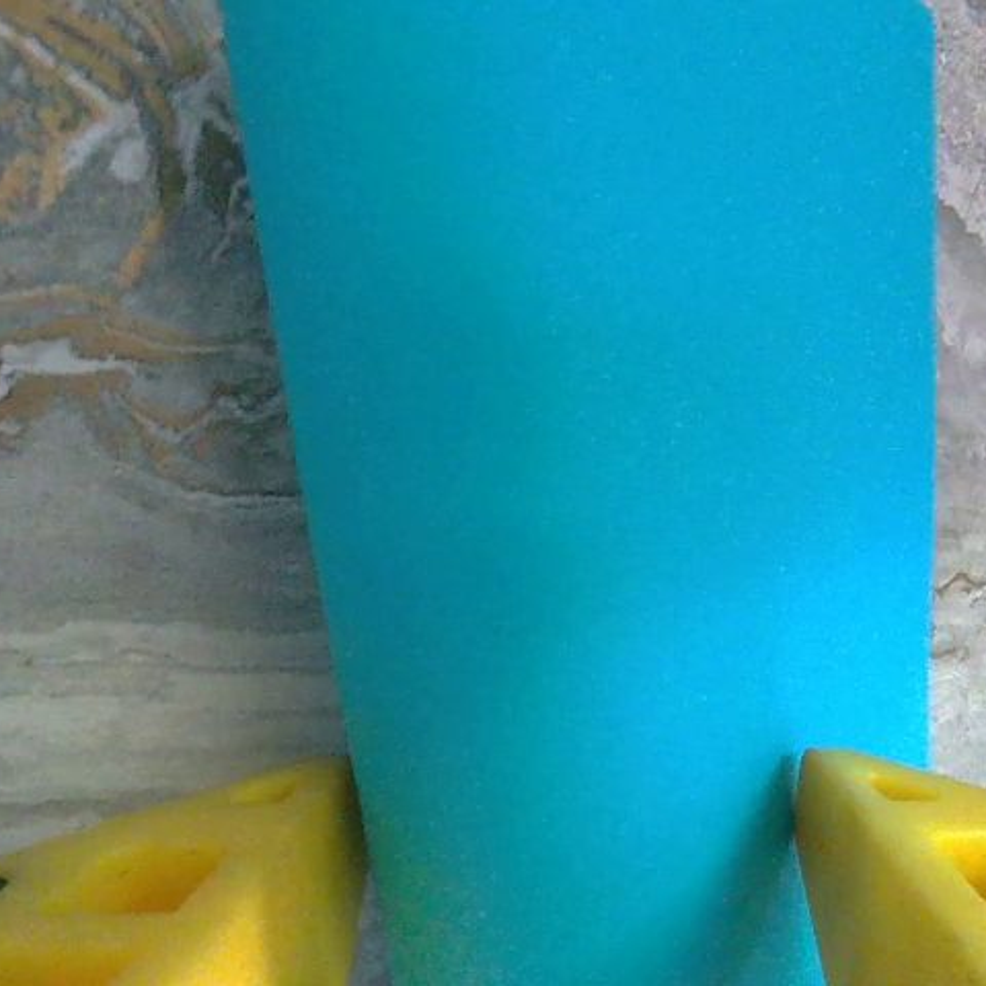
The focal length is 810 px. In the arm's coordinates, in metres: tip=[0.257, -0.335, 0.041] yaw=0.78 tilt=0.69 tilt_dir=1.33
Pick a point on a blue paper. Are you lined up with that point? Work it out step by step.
Blue paper: pixel (596, 251)
Where the gripper would land if it went straight down: (580, 797)
Gap right in the image ≈ -0.008 m
Gap up in the image ≈ 0.059 m
Image right, in the arm's axes = (cos(yaw), sin(yaw)) = (cos(0.78), sin(0.78)) = (0.711, 0.703)
Image up, in the arm's axes = (-sin(yaw), cos(yaw)) = (-0.703, 0.711)
Move = gap right · image right + gap up · image up = -0.008 · (0.711, 0.703) + 0.059 · (-0.703, 0.711) = (-0.047, 0.036) m
New position = tip + move = (0.257, -0.335) + (-0.047, 0.036) = (0.210, -0.299) m
Distance to move = √((-0.047)² + 0.036²) = 0.059 m
Lined up (within 0.02 m)? 0.059 ≥ 0.02, so no
